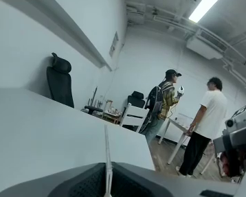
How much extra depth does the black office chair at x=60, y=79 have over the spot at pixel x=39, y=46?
21.4 centimeters
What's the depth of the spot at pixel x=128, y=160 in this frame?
27.7 centimeters
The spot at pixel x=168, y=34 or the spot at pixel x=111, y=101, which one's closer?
the spot at pixel x=111, y=101
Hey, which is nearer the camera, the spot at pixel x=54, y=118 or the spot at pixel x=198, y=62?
the spot at pixel x=54, y=118
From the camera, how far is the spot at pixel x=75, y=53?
119.6 centimeters
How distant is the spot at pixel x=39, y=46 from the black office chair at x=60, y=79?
34.0 centimeters
